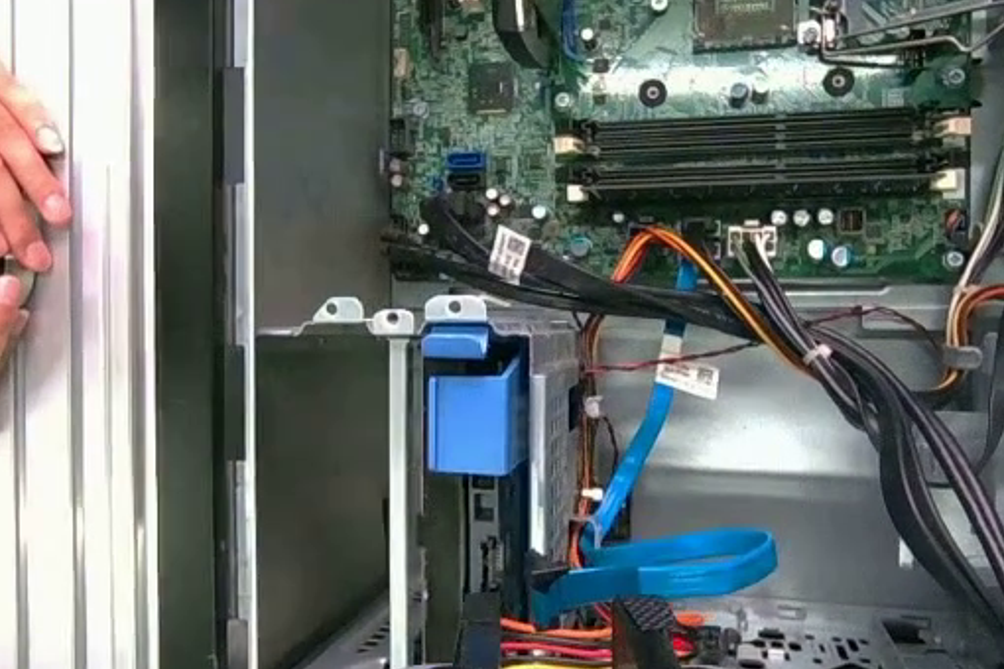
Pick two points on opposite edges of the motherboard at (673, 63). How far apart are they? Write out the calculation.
Physical size ≈ 24.5 cm
Opposite edges: (392, 63), (975, 63)
Apparent size = 975 - 392 = 583 px
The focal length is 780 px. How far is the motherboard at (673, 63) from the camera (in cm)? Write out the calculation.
Depth = focal length · physical size / apparent size = 780 · 24.5 / 583 = 32.8 cm
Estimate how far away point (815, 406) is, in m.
0.340
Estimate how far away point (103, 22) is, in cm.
42.5
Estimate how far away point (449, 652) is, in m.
0.218
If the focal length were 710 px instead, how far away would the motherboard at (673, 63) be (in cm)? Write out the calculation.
Depth = focal length · physical size / apparent size = 710 · 24.5 / 583 = 29.8 cm
